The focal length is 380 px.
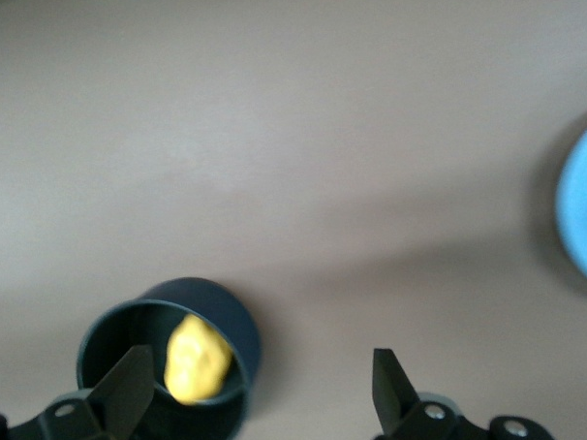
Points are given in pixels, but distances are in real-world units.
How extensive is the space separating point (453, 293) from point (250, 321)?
0.214 meters

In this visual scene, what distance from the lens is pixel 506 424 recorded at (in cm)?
9.8

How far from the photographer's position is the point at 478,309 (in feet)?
1.256

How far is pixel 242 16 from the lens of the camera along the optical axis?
374 millimetres

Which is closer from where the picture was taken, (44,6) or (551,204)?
(551,204)

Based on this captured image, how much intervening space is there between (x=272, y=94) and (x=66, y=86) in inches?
9.08

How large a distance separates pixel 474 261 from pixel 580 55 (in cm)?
21.0

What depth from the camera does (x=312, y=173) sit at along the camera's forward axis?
387 mm

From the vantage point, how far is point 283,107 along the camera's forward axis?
381 millimetres

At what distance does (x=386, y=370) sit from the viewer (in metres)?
0.128

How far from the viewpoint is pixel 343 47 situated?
0.366 metres

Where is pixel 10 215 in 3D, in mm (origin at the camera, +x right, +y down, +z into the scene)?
(-335, -5, 437)

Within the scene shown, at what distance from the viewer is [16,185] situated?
43.0 cm

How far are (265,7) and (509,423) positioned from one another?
0.388 metres

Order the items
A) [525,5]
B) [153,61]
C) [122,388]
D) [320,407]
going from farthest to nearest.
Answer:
[320,407], [153,61], [525,5], [122,388]

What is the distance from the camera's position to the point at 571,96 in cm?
34.5

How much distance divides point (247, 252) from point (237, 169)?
0.295 feet

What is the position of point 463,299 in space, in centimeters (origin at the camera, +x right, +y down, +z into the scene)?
(17.4, 8.2, 38.4)

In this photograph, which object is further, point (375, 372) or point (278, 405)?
point (278, 405)

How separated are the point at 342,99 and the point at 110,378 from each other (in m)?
0.323

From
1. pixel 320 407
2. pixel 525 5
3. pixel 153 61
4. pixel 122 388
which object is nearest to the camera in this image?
pixel 122 388

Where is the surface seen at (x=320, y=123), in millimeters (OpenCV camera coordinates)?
(27, -97, 379)

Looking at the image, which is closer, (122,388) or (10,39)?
(122,388)
